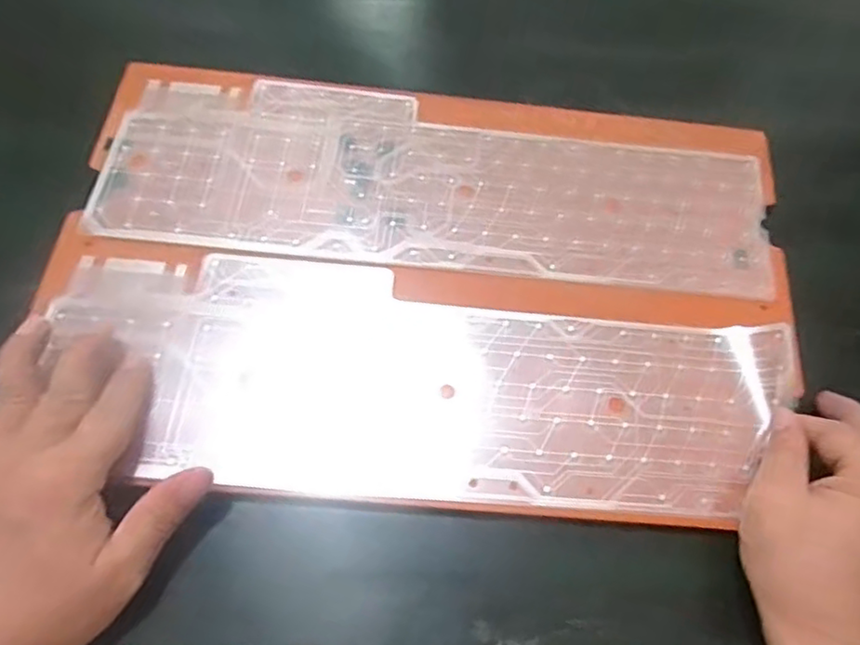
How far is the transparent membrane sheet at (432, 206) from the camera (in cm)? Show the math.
Edges: (112, 149), (764, 219)
Real size ~ 41.3 cm
Size in the image = sqrt((764 - 112)**2 + (219 - 149)**2) = 656 px
Focal length ~ 630 px
Distance from the camera = focal length * real size / size in the image = 630 * 41.3 / 656 = 39.7 cm
